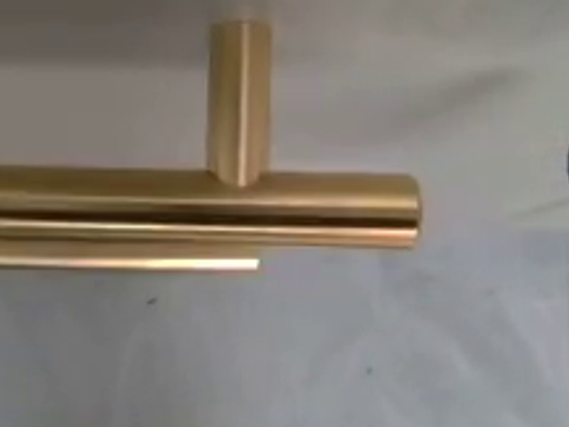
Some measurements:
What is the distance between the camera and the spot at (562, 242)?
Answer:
~56.8 centimetres
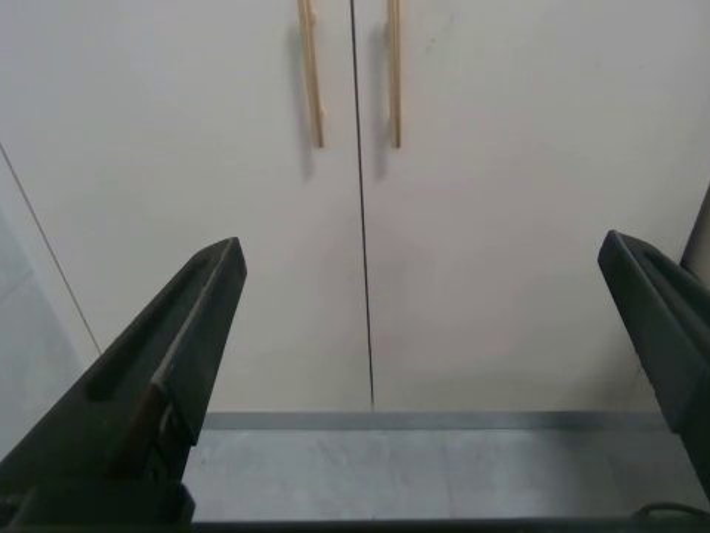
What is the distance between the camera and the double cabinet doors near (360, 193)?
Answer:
~55.8 centimetres
